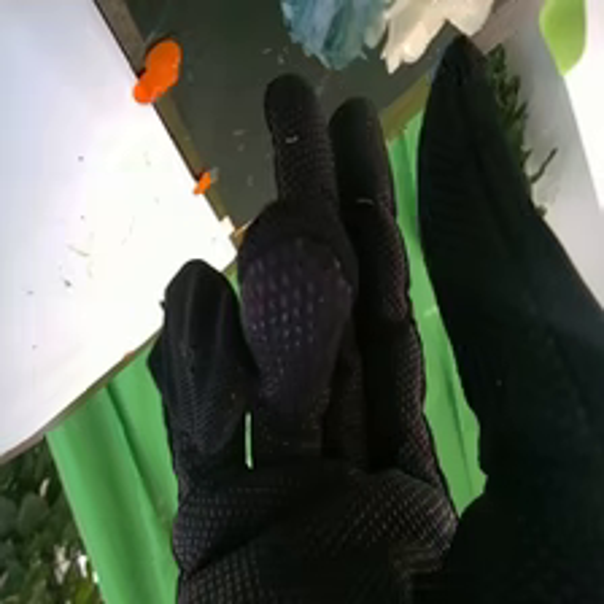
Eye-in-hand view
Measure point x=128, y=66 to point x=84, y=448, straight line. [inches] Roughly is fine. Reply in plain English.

In the real scene, point x=128, y=66 and point x=84, y=448 are separated by 55 in, point to point.

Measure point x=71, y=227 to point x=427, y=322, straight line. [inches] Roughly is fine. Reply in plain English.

In the real scene, point x=71, y=227 and point x=427, y=322 are separated by 53 in, point to point.

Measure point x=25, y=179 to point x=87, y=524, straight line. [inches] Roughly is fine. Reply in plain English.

In the real scene, point x=25, y=179 and point x=87, y=524 are separated by 54 in, point to point.

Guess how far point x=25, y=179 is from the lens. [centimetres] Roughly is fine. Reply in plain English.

Relative to the camera, point x=25, y=179 sits at a depth of 13 cm.

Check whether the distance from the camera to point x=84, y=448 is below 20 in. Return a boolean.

false

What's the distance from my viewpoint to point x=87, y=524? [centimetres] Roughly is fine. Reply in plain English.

Relative to the camera, point x=87, y=524 sits at a depth of 118 cm.

